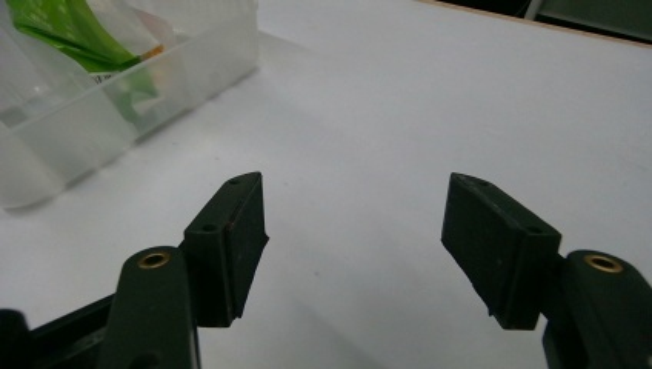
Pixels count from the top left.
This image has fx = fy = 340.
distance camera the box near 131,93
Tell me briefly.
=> Looks like 208 mm.
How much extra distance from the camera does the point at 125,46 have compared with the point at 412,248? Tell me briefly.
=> It's 28 mm farther away.
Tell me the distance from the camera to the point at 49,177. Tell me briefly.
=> Roughly 193 mm from the viewpoint.
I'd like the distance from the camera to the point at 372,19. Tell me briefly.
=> Depth: 362 mm.
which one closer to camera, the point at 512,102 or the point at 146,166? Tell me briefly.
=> The point at 146,166 is nearer the lens.
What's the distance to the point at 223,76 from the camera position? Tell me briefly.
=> I'd estimate 264 mm.
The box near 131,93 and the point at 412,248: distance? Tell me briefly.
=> 194 mm or so.
